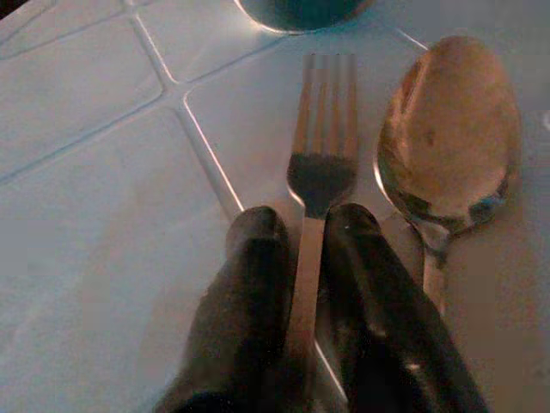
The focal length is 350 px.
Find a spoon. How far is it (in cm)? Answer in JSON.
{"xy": [452, 142], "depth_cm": 9.9}
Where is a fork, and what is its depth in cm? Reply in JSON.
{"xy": [320, 138], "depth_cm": 12.1}
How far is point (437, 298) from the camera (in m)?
0.08
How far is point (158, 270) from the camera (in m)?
0.10
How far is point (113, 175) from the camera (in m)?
0.12
